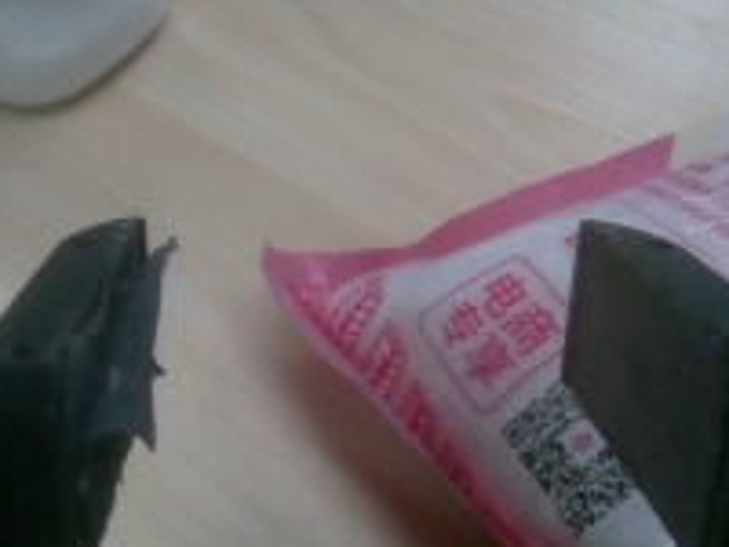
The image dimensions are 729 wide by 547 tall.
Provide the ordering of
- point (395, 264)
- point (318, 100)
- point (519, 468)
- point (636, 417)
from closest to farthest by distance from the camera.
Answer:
point (636, 417) < point (519, 468) < point (395, 264) < point (318, 100)

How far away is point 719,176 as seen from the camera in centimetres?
16.1

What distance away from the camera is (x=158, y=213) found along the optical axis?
20.9 cm

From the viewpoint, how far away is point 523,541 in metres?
0.14

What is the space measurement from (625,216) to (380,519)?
0.256 ft

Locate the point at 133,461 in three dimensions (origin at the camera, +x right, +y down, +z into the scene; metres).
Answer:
(-0.050, 0.040, 0.170)

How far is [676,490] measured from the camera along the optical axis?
0.08m

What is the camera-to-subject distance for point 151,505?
165mm

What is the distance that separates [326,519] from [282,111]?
0.12 metres

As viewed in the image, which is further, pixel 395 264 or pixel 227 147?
pixel 227 147

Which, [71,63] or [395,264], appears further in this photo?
[71,63]

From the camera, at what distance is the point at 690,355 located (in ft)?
0.26

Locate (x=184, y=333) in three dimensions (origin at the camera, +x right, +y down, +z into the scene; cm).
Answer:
(-4.4, 1.4, 18.9)

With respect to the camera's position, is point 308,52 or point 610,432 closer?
point 610,432

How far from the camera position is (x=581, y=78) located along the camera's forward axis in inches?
9.93

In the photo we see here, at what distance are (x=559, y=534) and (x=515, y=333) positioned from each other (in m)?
0.03

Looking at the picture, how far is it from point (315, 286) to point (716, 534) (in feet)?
0.36

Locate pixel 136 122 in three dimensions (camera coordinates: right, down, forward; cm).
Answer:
(-6.8, -4.5, 22.7)

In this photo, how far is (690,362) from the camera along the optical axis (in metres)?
0.08

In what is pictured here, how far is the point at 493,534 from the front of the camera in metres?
0.15

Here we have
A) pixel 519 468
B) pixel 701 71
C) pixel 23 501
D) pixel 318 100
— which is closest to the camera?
pixel 23 501

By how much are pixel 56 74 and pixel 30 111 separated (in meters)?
0.02

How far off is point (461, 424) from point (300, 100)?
4.89 inches
